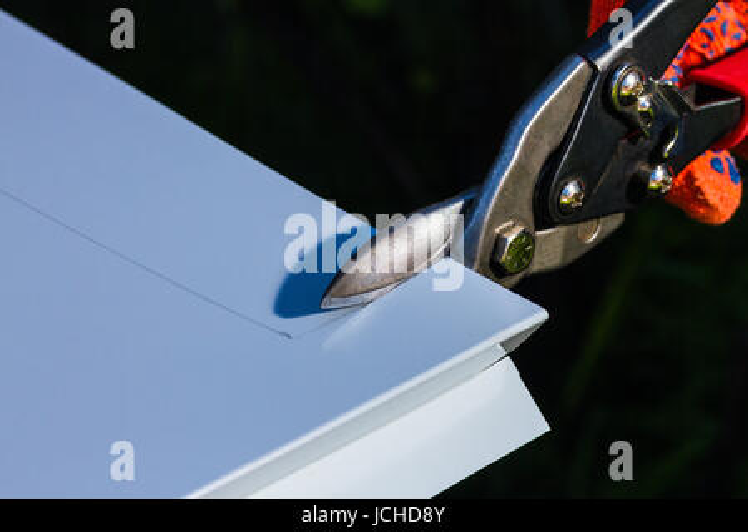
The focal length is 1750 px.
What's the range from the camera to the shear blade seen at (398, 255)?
Depth: 40.1 centimeters.
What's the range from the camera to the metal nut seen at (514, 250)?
Depth: 43.9 centimeters.
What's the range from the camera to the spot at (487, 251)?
Depth: 43.3 centimeters.
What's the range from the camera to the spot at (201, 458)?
Depth: 34.8 centimeters.
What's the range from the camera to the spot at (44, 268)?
Depth: 39.8 centimeters.
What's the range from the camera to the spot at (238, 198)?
Depth: 42.2 centimeters.
